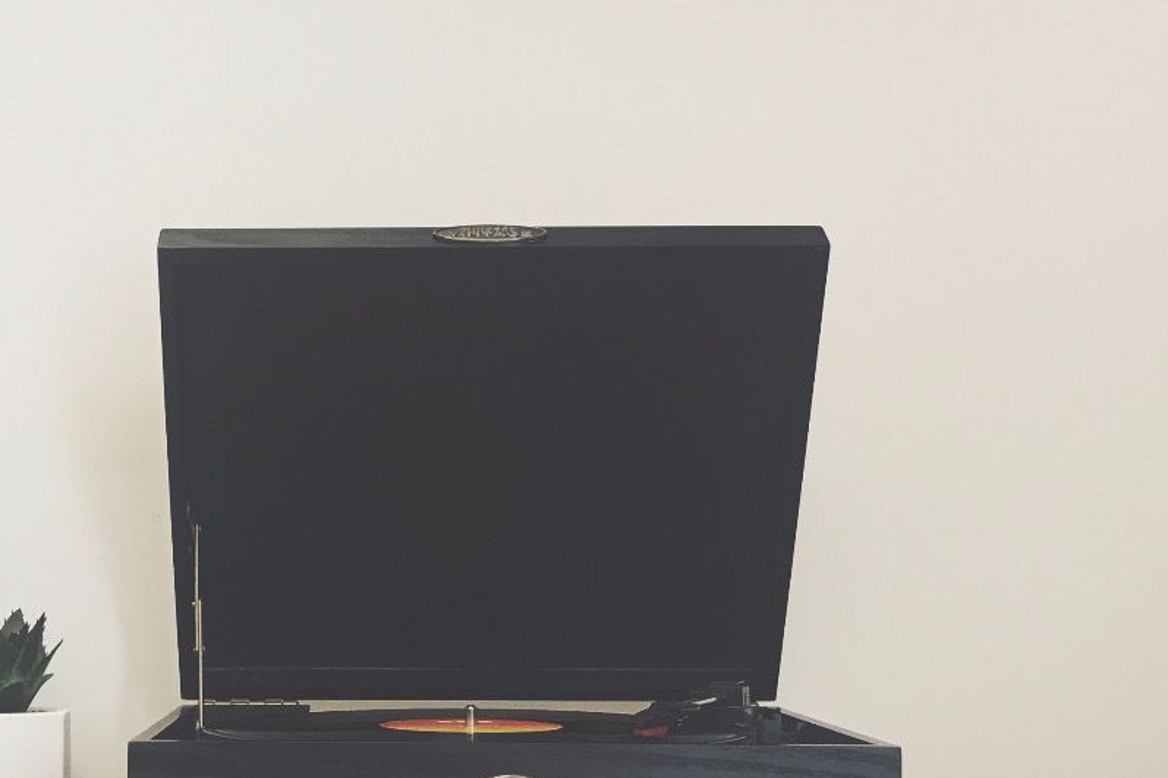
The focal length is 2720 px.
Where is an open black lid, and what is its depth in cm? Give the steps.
Location: (488, 462)
Opposite edges: (172, 478), (805, 440)
Span in the image = sqrt((805 - 172)^2 + (478 - 440)^2) = 634 px
Actual span ≈ 36.4 cm
Depth = focal length * actual span / span in the image = 2720 * 36.4 / 634 = 156.2 cm
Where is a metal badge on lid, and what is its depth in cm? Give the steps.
Location: (490, 233)
Opposite edges: (435, 233), (544, 232)
Span in the image = sqrt((544 - 435)^2 + (233 - 232)^2) = 109 px
Actual span ≈ 6.1 cm
Depth = focal length * actual span / span in the image = 2720 * 6.1 / 109 = 152.2 cm
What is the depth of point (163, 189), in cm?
174.2
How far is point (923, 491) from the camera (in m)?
1.736
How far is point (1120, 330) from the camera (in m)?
1.737
